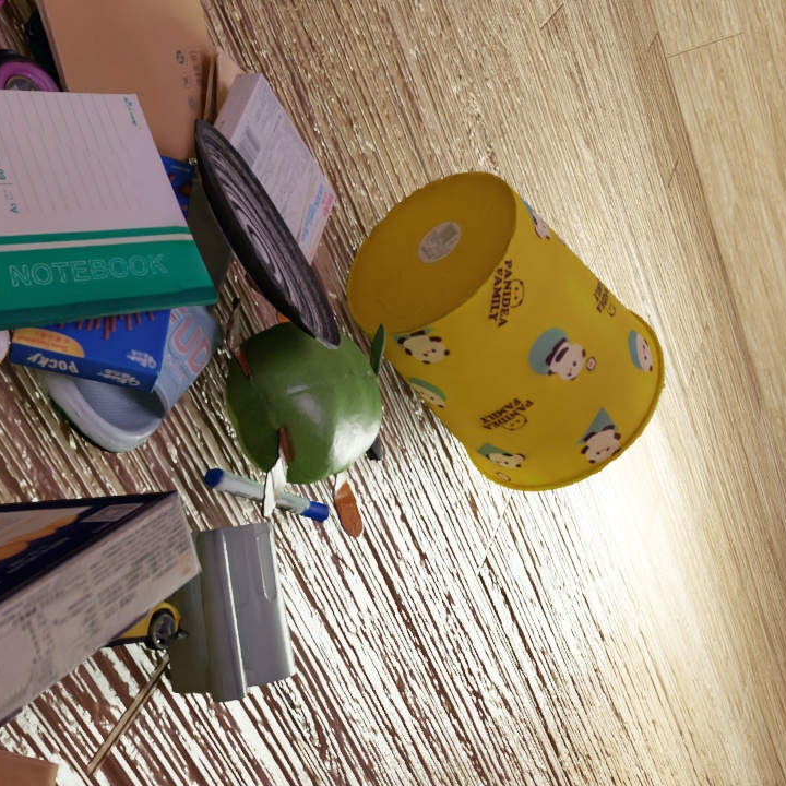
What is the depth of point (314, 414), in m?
0.725
